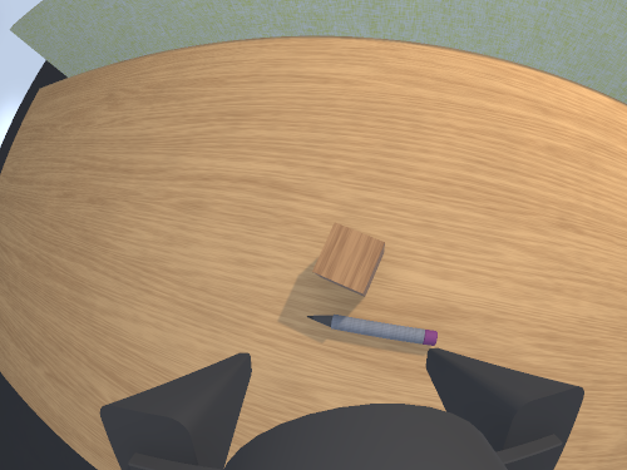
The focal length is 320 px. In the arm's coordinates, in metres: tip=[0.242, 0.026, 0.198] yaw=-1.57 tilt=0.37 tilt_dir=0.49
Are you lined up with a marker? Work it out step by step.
Marker: pixel (378, 329)
Spot straight below the gripper: (360, 337)
Gap right in the image: about 0.019 m
Gap up in the image: about 0.010 m
Image right, in the arm's axes = (cos(yaw), sin(yaw)) = (cos(-1.57), sin(-1.57)) = (0.001, -1.000)
Image up, in the arm's axes = (-sin(yaw), cos(yaw)) = (1.000, 0.001)
Move = gap right * image right + gap up * image up = 0.019 * (0.001, -1.000) + 0.010 * (1.000, 0.001) = (0.010, -0.019) m
New position = tip + move = (0.242, 0.026) + (0.010, -0.019) = (0.252, 0.007) m
Distance to move = sqrt(0.010^2 + (-0.019)^2) = 0.021 m
Lined up (within 0.02 m)? 0.021 >= 0.02, so no
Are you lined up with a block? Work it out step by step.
Block: pixel (350, 258)
Spot straight below the gripper: (360, 337)
Gap right in the image: about -0.005 m
Gap up in the image: about 0.076 m
Image right, in the arm's axes = (cos(yaw), sin(yaw)) = (cos(-1.57), sin(-1.57)) = (0.001, -1.000)
Image up, in the arm's axes = (-sin(yaw), cos(yaw)) = (1.000, 0.001)
Move = gap right * image right + gap up * image up = -0.005 * (0.001, -1.000) + 0.076 * (1.000, 0.001) = (0.076, 0.005) m
New position = tip + move = (0.242, 0.026) + (0.076, 0.005) = (0.318, 0.031) m
Distance to move = sqrt(0.076^2 + 0.005^2) = 0.076 m
Lined up (within 0.02 m)? 0.076 >= 0.02, so no
